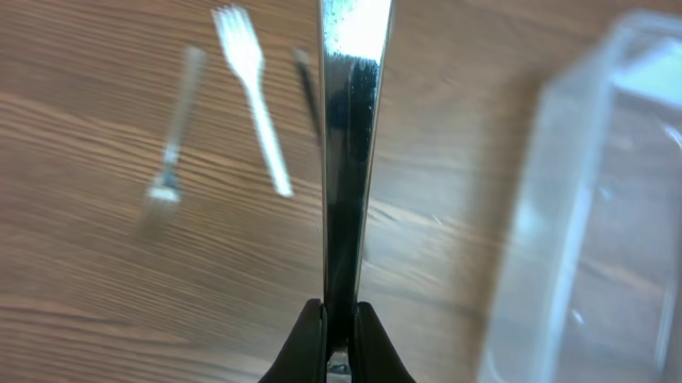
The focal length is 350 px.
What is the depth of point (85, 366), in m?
0.290
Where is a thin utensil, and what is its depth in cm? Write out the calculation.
Position in the image: (164, 187)
Endpoints: (158, 225), (192, 46)
Apparent size = √((192 - 158)² + (225 - 46)²) = 182 px
Real size ≈ 16.5 cm
Distance from the camera = focal length · real size / apparent size = 350 · 16.5 / 182 = 31.7 cm
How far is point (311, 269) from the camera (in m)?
0.306
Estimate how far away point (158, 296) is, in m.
0.298
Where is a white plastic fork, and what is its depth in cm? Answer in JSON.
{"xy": [242, 52], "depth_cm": 31.7}
